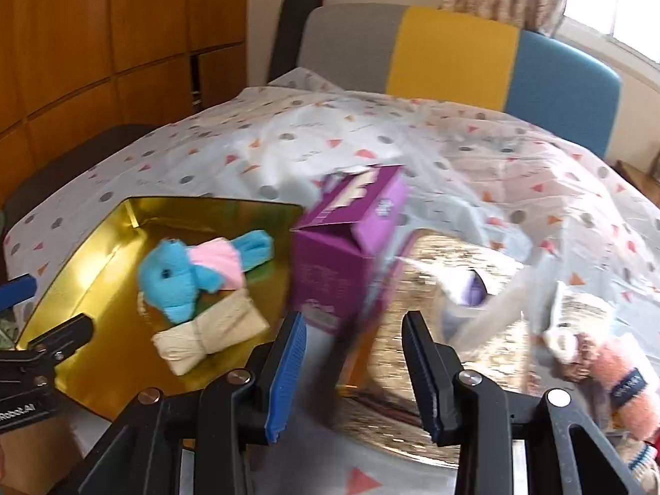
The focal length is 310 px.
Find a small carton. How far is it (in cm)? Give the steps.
Location: (339, 240)
Opposite edges: (299, 221), (379, 254)
Size in the image = sqrt((379 - 299)^2 + (254 - 221)^2) = 87 px
Actual size ≈ 6.3 cm
Distance = focal length * actual size / size in the image = 310 * 6.3 / 87 = 22.4 cm
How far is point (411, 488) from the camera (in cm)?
17.6
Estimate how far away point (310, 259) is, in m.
0.23
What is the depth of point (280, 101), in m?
0.83
